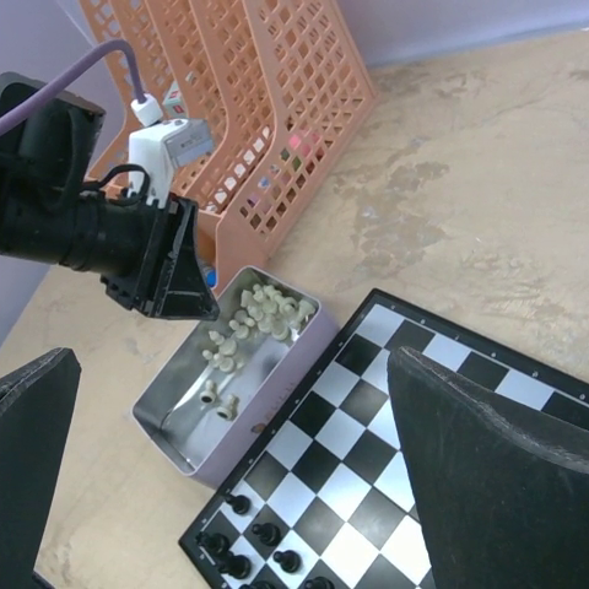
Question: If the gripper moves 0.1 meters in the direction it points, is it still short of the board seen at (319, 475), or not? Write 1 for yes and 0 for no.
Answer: 0

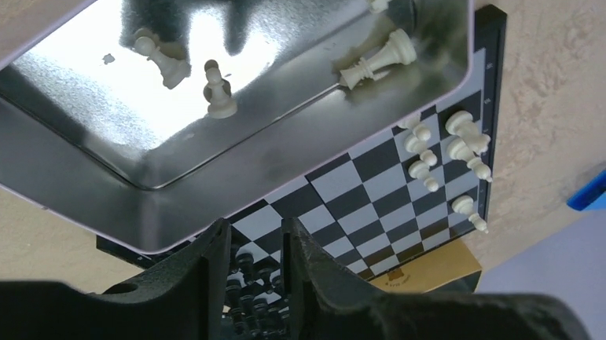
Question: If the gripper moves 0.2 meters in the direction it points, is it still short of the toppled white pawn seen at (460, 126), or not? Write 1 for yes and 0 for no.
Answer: 0

